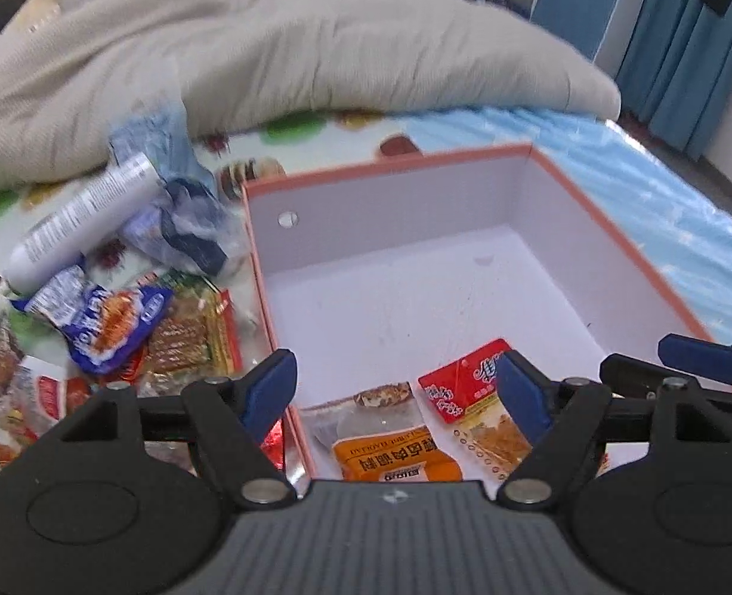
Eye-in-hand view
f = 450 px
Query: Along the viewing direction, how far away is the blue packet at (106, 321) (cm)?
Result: It's about 37.4 centimeters away.
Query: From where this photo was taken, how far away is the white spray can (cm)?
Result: About 40.6 centimeters from the camera.
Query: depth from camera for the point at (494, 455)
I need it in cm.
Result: 33.6 centimeters or so.
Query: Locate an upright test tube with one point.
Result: This photo doesn't show any upright test tube.
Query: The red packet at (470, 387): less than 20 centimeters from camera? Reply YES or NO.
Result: NO
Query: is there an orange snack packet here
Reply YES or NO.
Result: YES
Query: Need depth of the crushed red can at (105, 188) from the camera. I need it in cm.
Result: I can't answer that: there isn't a crushed red can in the photo.
